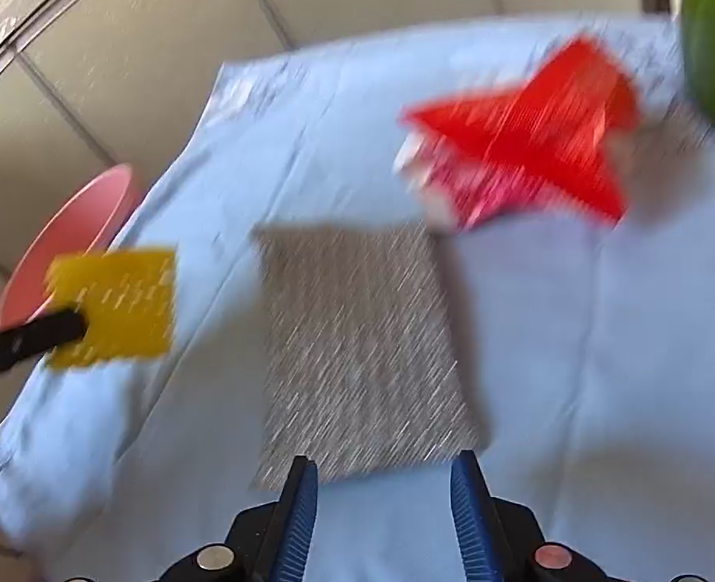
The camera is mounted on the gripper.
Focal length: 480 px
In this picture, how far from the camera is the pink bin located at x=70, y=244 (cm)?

51.5 centimetres

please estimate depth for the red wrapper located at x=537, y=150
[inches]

6.2 inches

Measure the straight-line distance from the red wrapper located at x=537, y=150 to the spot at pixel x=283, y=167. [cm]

19.9 centimetres

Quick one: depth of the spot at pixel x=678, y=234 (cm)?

16.4 centimetres

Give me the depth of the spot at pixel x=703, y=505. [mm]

105 millimetres

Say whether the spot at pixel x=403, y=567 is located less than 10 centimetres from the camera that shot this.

no

